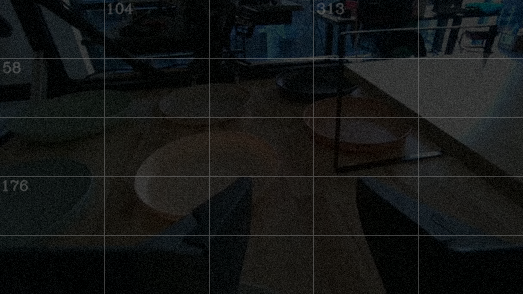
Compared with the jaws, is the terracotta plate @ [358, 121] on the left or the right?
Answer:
right
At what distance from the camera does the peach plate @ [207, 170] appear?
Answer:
39.7 cm
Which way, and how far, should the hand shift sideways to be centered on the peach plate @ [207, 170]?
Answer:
left by 11.7 cm
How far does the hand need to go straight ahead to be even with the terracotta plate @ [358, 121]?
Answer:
40.4 cm
